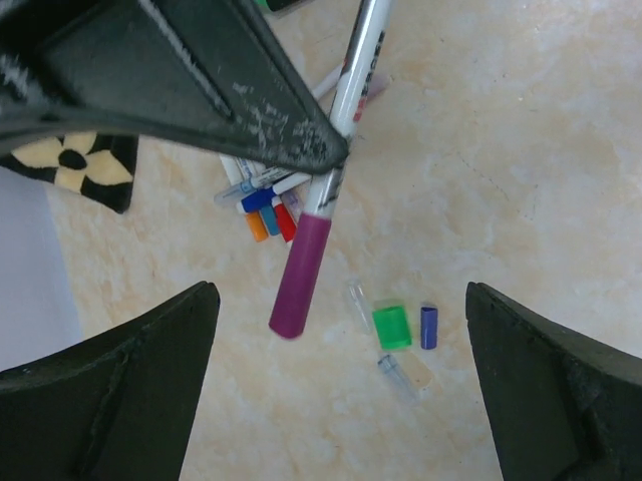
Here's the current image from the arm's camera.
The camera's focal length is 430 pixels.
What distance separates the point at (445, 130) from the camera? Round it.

30 centimeters

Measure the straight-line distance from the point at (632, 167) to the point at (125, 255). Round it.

50 centimeters

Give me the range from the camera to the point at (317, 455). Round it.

40 centimeters

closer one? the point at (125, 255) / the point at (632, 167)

the point at (632, 167)

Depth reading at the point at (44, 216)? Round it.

61 centimeters

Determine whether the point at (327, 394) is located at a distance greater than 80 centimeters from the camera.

no

